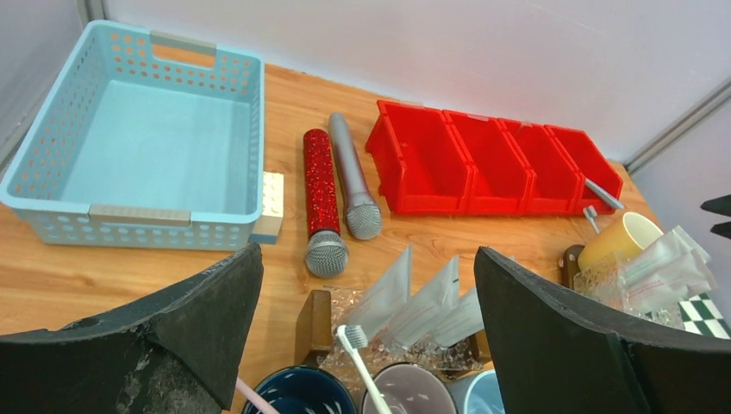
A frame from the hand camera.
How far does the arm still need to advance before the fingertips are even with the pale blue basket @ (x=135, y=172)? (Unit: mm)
Approx. 234 mm.
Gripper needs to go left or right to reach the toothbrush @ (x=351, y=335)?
For the toothbrush @ (x=351, y=335), it's left.
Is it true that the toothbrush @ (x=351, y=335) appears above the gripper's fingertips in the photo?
No.
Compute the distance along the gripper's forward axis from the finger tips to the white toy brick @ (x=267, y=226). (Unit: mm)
Looks like 170 mm.
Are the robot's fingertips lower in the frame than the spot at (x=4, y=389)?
No.
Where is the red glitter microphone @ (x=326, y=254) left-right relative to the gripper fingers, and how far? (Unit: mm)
Something like 51 mm left.
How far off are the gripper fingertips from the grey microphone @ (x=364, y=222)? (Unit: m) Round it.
Distance is 0.33 m.
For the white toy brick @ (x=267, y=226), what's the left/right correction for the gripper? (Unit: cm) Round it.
That's 12 cm left.
